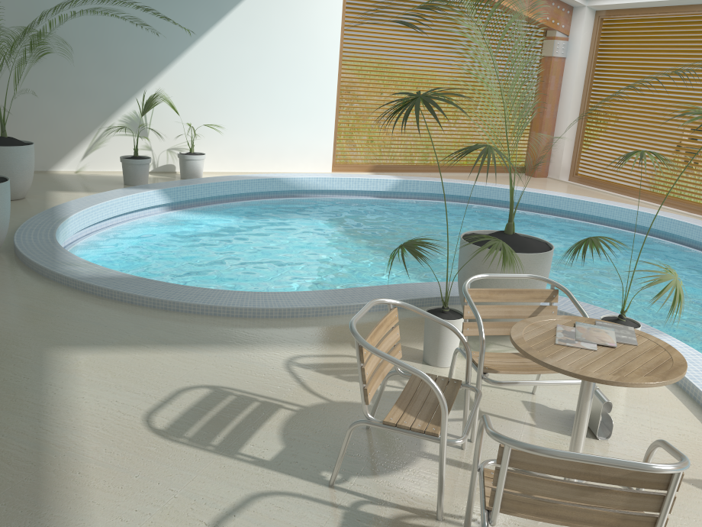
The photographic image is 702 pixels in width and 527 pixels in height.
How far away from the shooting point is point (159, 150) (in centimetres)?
1023

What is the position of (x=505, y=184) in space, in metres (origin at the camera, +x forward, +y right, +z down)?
(11.72, 2.67, -1.37)

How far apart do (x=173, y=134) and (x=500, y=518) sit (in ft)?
28.4

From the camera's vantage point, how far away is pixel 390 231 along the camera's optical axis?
8812 mm

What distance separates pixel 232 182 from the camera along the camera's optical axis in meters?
9.73

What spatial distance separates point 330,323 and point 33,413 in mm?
2079

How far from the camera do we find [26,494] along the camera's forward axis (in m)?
2.76

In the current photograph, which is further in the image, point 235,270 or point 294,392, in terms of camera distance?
point 235,270

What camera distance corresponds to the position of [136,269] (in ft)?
21.3

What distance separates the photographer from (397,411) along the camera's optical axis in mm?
2923

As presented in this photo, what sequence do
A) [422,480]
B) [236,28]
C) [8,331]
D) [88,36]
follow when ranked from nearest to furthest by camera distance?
[422,480]
[8,331]
[88,36]
[236,28]

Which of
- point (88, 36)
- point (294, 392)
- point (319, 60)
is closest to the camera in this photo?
point (294, 392)

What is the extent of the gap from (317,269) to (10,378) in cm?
366

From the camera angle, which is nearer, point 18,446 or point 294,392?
point 18,446

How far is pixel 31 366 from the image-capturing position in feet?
12.6

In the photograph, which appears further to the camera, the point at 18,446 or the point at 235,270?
the point at 235,270

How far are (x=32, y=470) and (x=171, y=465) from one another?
0.58m

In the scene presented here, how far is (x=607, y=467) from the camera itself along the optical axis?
81.0 inches

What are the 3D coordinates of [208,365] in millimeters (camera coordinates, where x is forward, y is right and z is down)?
(4031, -849, 607)

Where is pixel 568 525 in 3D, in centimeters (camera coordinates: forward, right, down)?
(229, 73, 87)

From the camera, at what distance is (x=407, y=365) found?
2.69m

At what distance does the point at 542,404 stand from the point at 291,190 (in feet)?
23.7

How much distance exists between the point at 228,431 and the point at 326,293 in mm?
2007
